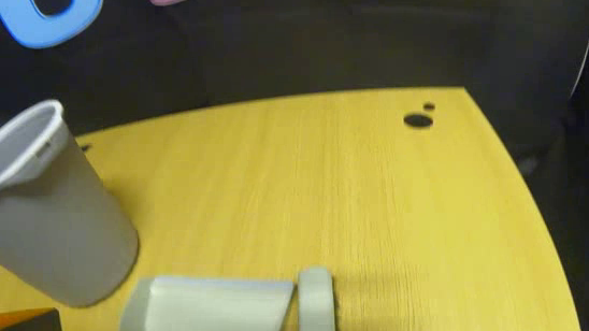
I need to know if pixel (329, 138) is closer than 60 inches to the camera. Return a boolean.
True
Taking depth into account, what's the distance between pixel (383, 302) and pixel (501, 246), in inches?
7.2
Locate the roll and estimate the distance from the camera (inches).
Roll not visible
